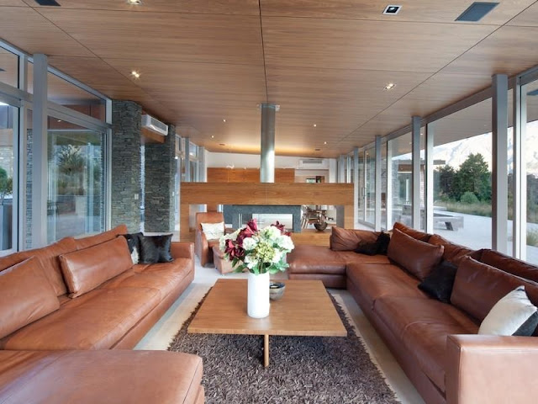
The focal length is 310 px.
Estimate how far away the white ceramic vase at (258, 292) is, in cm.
224.2
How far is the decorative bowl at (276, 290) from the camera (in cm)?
254.1
